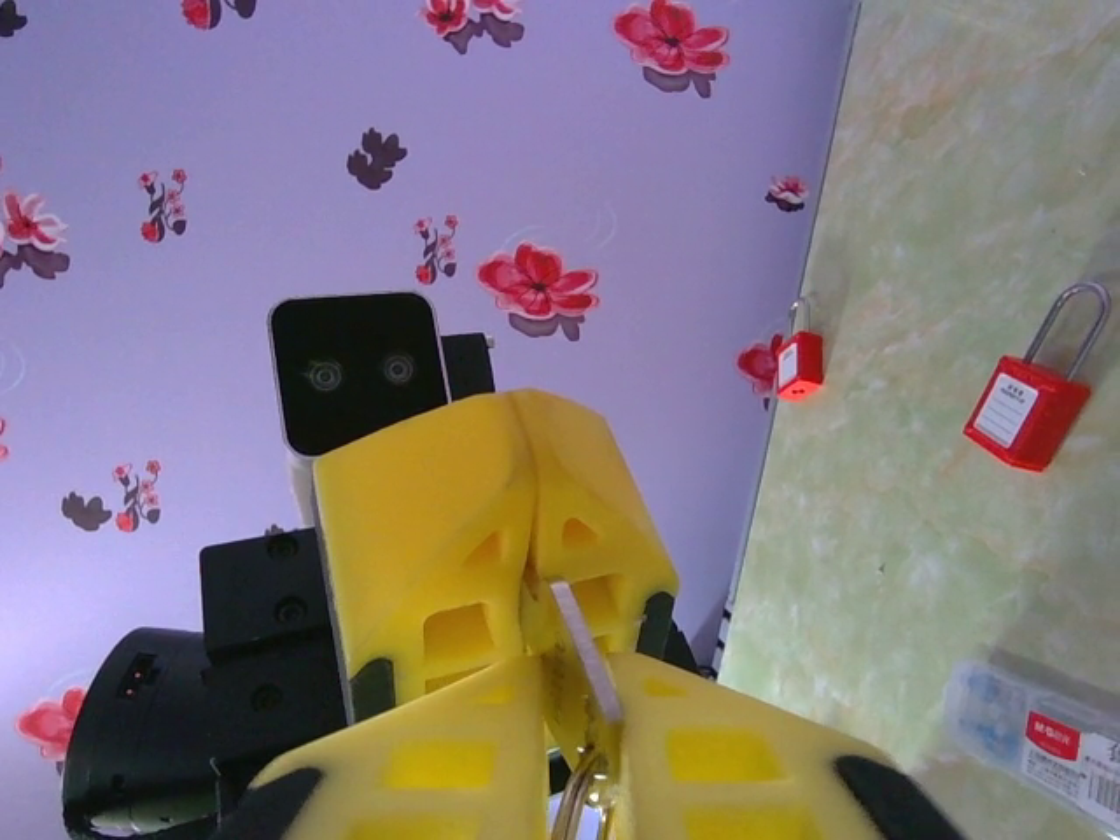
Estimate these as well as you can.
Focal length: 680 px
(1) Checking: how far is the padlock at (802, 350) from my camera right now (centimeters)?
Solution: 54.4
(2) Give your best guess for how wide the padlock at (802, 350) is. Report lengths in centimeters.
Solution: 3.5
